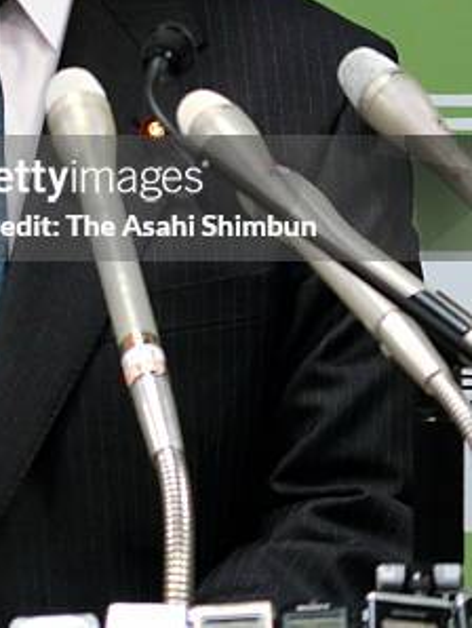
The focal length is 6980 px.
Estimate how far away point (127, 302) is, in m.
3.12
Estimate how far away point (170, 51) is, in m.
3.20
